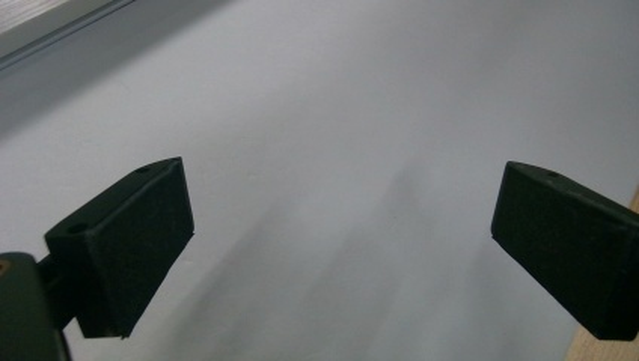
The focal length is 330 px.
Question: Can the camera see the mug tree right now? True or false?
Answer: false

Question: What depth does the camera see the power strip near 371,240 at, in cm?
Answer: I can't tell, because I don't see any power strip.

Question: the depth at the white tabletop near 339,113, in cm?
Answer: about 15.9 centimeters

